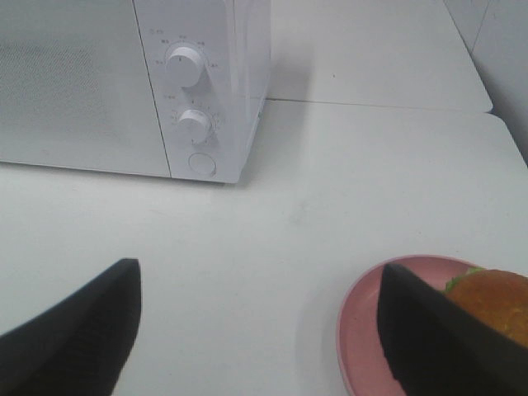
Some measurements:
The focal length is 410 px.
If someone accidentally deleted half the image and the part of the round pink plate at pixel (367,377) survived, which half went, left or right? Answer: left
Which way should the camera turn, left or right, for the microwave at pixel (134,87) to leave the frame before whatever is at the centre of the current view does? Answer: right
